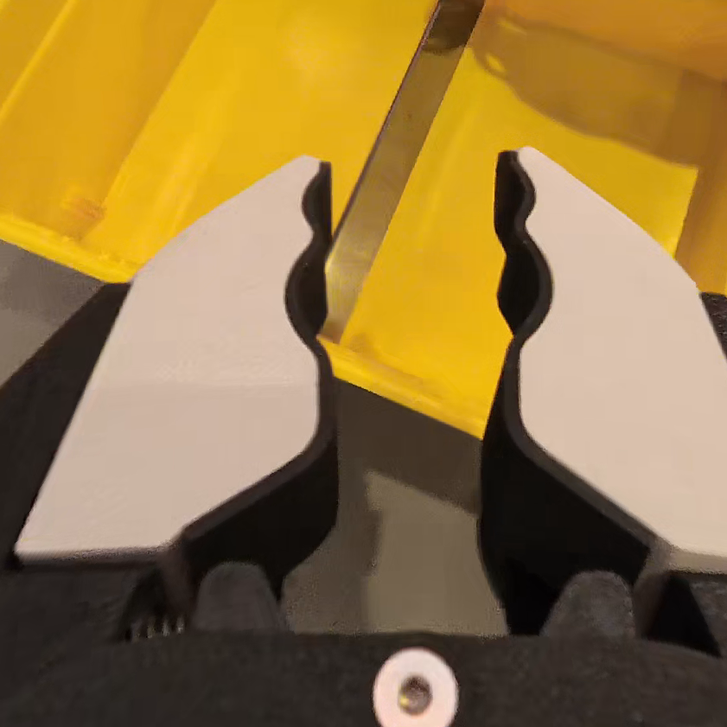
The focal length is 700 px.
The vector from the empty yellow bin at pixel (132, 61) to the point at (658, 274) has a length of 30.7 cm.
The estimated depth of the black divider at pixel (420, 79) from the camera is 27.8 cm.
The black divider at pixel (420, 79) lies at a distance from the point at (721, 419) of about 24.1 cm.
As the crow flies, the point at (355, 283) to the point at (3, 481) is 20.7 cm.
The estimated depth of the empty yellow bin at pixel (132, 61) from the camera is 32.2 cm.
The estimated depth of the point at (199, 485) from the camera is 7.4 cm.
